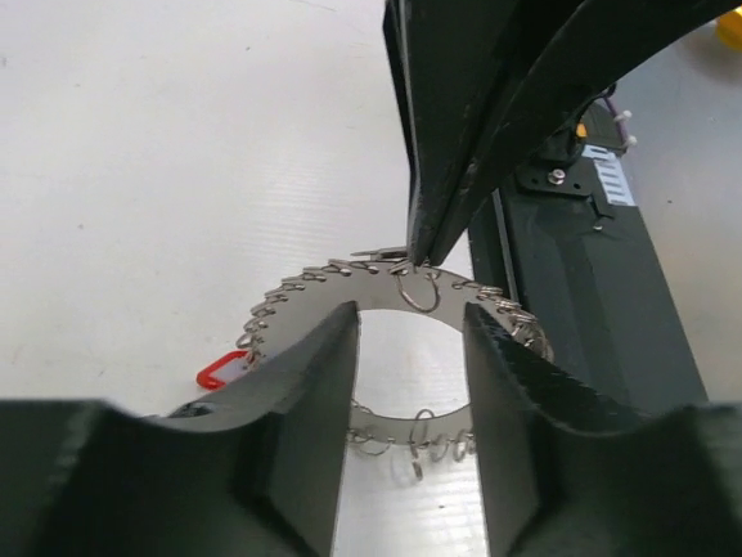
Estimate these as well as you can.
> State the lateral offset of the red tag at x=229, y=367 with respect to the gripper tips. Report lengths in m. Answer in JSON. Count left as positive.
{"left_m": 0.104}
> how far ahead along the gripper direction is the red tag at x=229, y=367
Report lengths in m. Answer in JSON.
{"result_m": 0.051}
